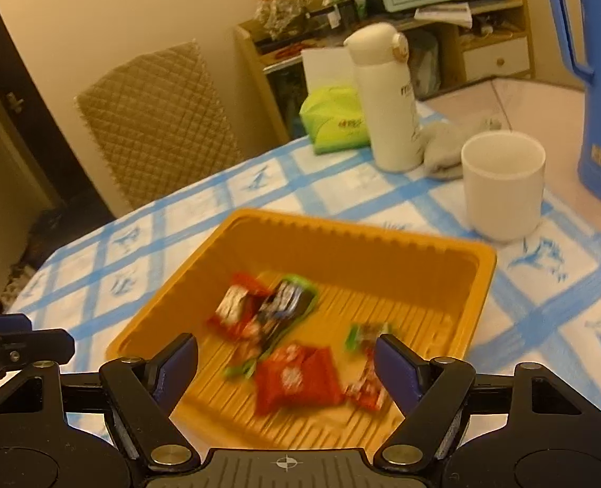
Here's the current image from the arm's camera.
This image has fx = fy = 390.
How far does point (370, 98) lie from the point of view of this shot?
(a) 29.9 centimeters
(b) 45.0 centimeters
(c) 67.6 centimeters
b
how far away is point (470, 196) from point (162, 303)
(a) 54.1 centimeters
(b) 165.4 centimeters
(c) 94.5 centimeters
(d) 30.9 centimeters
d
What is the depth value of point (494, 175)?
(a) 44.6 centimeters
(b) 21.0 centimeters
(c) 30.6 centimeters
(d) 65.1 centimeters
c
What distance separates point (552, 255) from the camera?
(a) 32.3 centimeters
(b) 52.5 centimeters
a
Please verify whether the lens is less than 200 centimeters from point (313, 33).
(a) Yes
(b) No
a
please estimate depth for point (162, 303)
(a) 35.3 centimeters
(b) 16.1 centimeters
a
